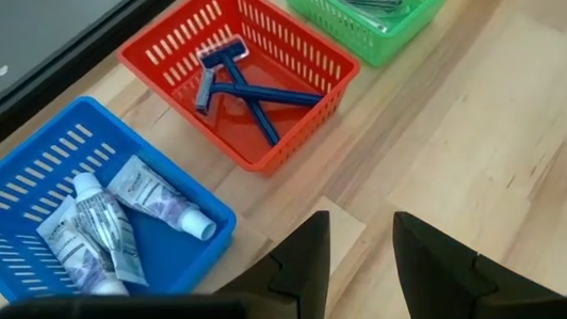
claw alignment to the red basket seen at column 297, row 38 (millimeters): left: 38; up: 59
the blue basket seen at column 32, row 166 sideways correction (millimeters): left: 218
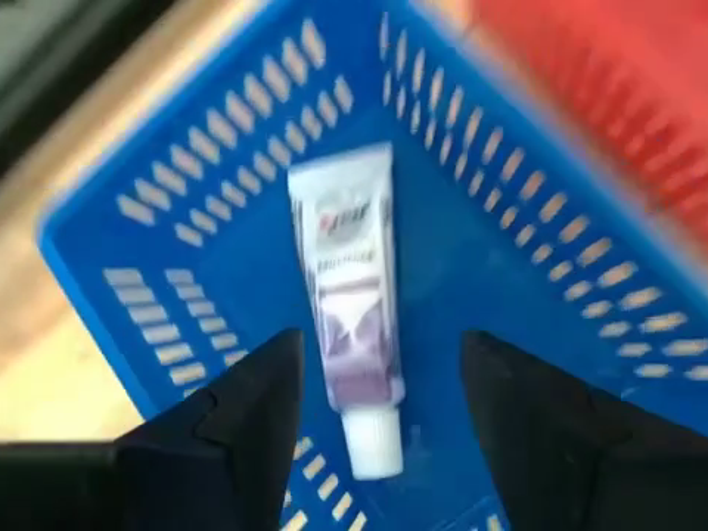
the blue basket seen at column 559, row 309 sideways correction (millimeters): right: 55
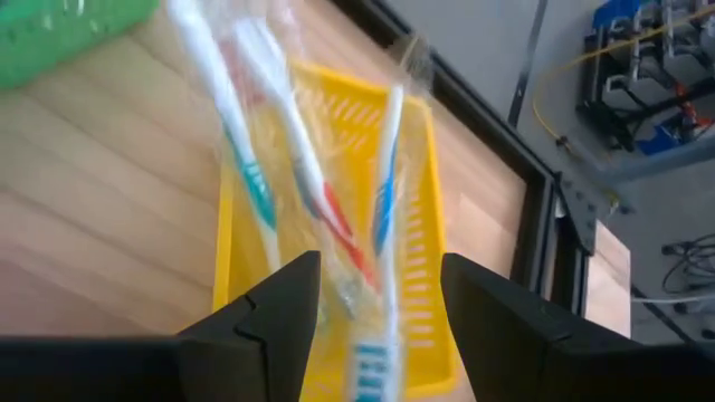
the yellow basket seen at column 430, row 201 sideways correction (millimeters): right: 30
